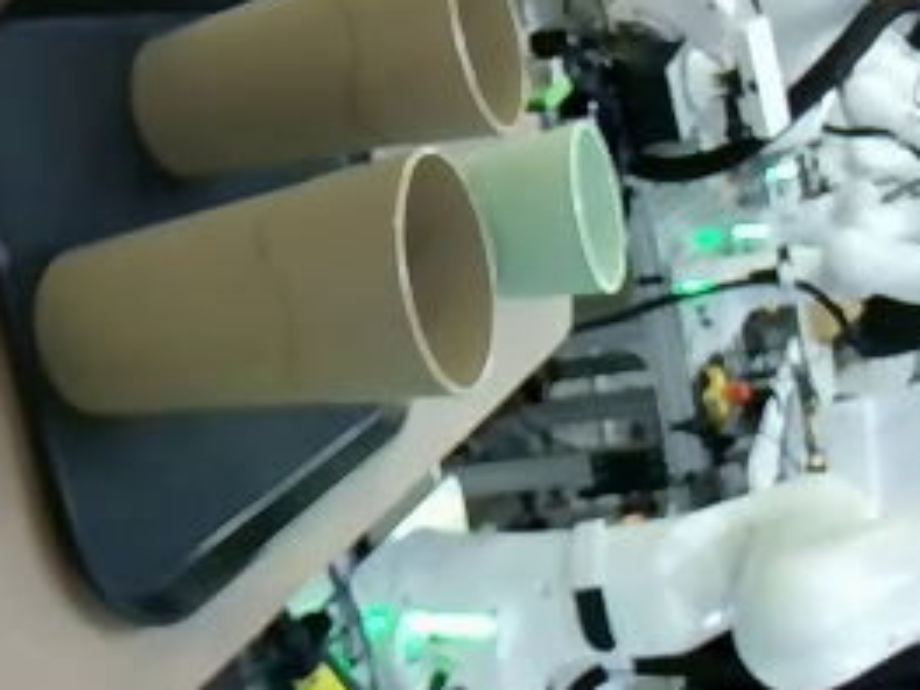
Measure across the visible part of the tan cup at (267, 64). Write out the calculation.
Physical size: about 16.9 cm
Endpoints: (133, 84), (517, 28)
Apparent size = sqrt((517 - 133)^2 + (84 - 28)^2) = 388 px
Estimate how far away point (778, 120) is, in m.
0.79
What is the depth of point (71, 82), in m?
0.51
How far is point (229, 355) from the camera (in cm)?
43.3
